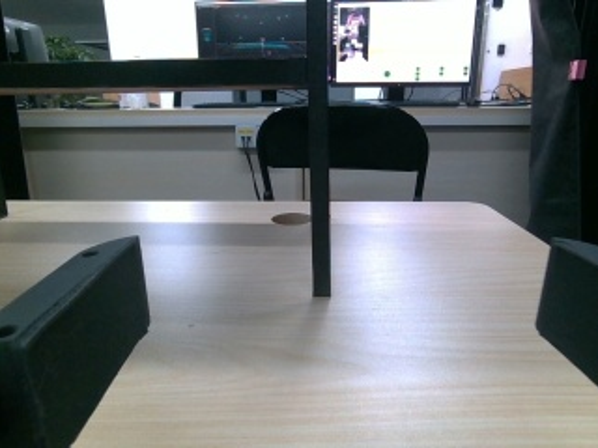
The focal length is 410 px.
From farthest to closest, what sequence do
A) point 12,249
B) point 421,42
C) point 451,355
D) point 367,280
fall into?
1. point 421,42
2. point 12,249
3. point 367,280
4. point 451,355

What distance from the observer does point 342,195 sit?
1.52 meters

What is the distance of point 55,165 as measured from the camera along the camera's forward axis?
1.61 meters

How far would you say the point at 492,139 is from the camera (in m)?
1.46

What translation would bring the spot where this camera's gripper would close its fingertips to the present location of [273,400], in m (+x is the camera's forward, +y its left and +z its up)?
(0.071, 0.021, -0.071)

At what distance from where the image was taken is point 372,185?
1501 mm

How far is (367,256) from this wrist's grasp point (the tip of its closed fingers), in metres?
0.25

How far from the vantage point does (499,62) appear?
378.4 cm

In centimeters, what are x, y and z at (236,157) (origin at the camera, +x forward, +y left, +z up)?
(156.7, 24.1, 25.5)

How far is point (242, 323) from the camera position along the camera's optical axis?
24.8 cm

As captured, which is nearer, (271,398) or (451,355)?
(271,398)

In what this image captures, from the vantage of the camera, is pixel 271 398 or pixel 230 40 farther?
pixel 230 40

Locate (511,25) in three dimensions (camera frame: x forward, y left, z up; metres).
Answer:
(3.663, -1.935, 1.817)

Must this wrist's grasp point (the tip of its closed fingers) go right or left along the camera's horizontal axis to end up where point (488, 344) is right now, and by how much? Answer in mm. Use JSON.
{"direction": "right", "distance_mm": 97}

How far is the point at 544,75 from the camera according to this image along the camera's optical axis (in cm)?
121.7

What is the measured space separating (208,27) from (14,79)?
66.19 inches

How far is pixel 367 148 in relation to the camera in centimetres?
100.0

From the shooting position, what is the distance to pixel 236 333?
23.8 cm

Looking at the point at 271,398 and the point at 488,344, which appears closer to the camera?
the point at 271,398

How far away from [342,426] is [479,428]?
0.06 metres

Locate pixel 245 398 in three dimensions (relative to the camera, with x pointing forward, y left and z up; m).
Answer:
(0.184, 0.024, -0.080)

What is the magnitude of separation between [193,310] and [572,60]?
4.307 feet

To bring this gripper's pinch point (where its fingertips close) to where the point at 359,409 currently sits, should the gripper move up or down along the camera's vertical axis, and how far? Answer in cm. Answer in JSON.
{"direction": "down", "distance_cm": 7.3}

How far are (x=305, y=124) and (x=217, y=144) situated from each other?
673 mm

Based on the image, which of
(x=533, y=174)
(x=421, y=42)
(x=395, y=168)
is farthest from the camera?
(x=421, y=42)

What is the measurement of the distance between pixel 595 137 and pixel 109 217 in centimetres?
128.5

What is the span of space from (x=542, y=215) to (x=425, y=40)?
881 mm
